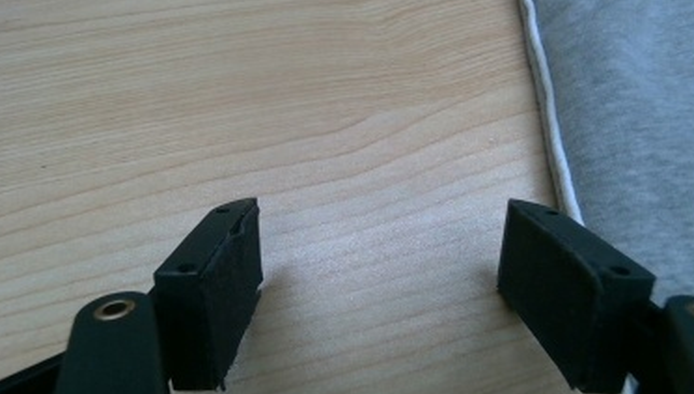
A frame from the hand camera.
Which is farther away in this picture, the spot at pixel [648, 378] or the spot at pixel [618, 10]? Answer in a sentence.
Of the spot at pixel [648, 378] and the spot at pixel [618, 10], the camera is farther from the spot at pixel [618, 10].
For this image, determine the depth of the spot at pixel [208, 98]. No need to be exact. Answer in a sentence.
The camera depth at the spot at pixel [208, 98] is 14 cm.
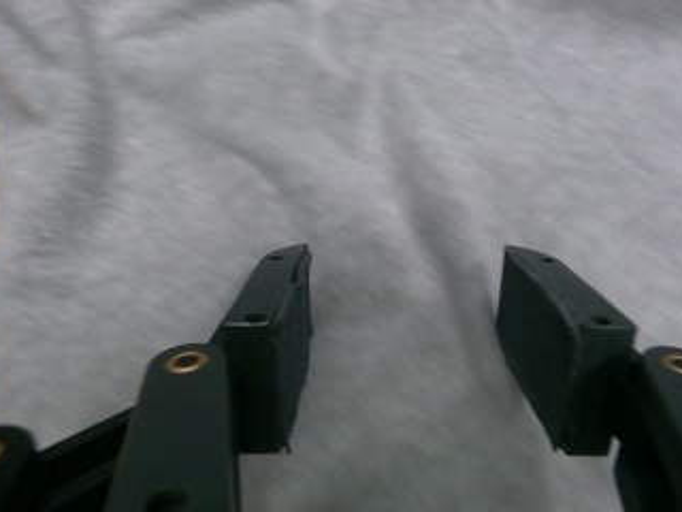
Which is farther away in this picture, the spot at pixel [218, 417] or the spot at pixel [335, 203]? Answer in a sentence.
Of the spot at pixel [218, 417] and the spot at pixel [335, 203], the camera is farther from the spot at pixel [335, 203].
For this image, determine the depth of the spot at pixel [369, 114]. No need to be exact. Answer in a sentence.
The camera depth at the spot at pixel [369, 114] is 14 cm.
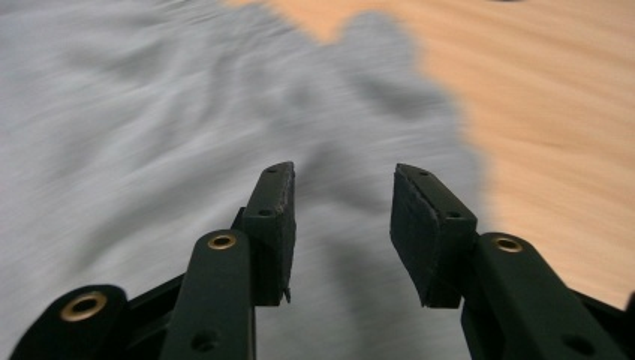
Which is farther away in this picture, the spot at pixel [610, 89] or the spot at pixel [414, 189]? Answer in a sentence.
Of the spot at pixel [610, 89] and the spot at pixel [414, 189], the camera is farther from the spot at pixel [610, 89].
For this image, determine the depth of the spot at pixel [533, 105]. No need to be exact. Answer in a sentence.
The camera depth at the spot at pixel [533, 105] is 20 cm.
